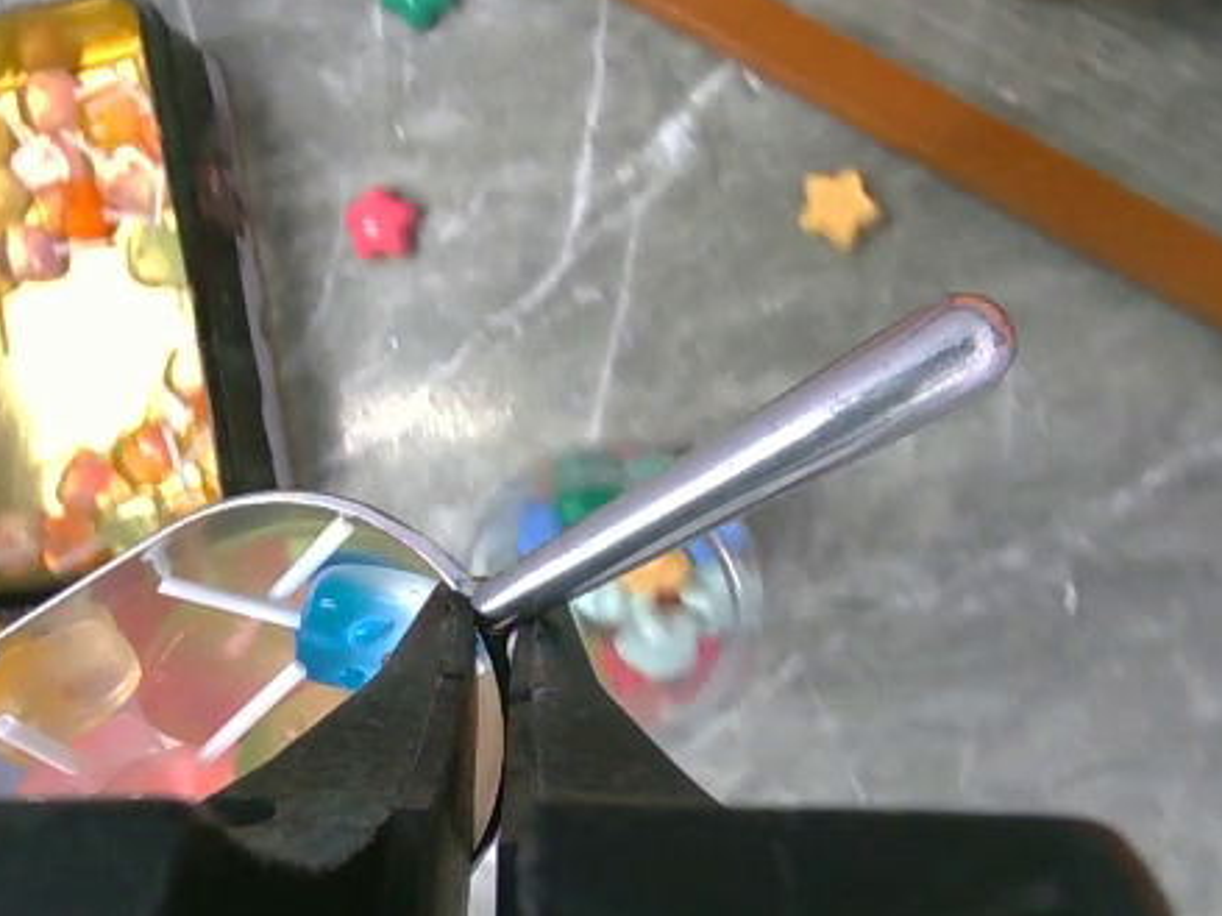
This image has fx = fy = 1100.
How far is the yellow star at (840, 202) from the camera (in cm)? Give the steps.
True size ≈ 2.3 cm
Edge pixels: (840, 171), (840, 249)
Size in pixels = 249 - 171 = 78 px
Depth = focal length · true size / size in pixels = 1100 · 2.3 / 78 = 32.4 cm
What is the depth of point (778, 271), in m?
0.344
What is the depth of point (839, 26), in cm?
33.7
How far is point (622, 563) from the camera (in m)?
0.119
